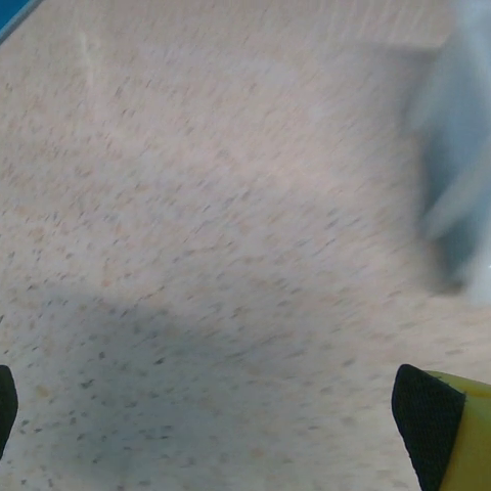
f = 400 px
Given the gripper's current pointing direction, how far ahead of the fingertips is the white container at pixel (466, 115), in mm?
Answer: 155 millimeters
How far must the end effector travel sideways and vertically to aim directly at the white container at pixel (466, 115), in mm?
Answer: 139 millimeters to the right, then 39 millimeters up
